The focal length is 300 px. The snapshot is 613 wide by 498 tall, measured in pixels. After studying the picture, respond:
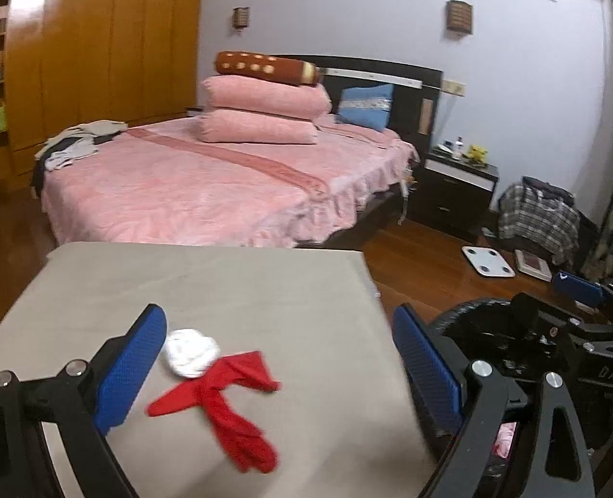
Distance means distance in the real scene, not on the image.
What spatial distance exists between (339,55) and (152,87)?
82.37 inches

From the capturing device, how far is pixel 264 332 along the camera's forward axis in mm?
364

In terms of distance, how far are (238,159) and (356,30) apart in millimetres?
1697

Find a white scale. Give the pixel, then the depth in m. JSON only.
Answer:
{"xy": [489, 260], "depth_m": 1.523}

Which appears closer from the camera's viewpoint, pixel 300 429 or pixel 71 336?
pixel 300 429

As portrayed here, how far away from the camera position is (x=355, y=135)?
1.75m

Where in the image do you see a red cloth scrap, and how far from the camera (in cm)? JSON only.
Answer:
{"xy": [213, 393], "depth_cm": 25.7}

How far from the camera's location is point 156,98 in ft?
8.95

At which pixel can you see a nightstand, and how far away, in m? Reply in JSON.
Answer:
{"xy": [460, 183], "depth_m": 1.598}

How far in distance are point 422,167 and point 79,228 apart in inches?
70.78

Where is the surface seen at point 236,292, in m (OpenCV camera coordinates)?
(-0.101, 0.064, 0.420)

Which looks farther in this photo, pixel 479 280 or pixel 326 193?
pixel 479 280

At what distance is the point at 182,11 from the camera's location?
93.35 inches

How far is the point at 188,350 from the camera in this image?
0.28 metres

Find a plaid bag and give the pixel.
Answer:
(537, 217)

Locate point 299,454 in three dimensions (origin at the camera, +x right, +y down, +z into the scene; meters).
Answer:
(-0.002, 0.195, 0.231)

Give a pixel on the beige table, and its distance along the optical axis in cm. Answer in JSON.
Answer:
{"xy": [229, 294], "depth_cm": 41.4}

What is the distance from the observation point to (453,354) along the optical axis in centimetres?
8.1

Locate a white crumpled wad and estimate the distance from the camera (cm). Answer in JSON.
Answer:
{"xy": [191, 350], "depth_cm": 27.8}

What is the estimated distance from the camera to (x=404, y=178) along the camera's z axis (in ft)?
5.51

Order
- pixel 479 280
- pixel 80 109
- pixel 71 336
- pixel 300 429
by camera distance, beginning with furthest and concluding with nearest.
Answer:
pixel 80 109
pixel 479 280
pixel 71 336
pixel 300 429

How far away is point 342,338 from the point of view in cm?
36.9

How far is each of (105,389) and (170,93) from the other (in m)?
3.67
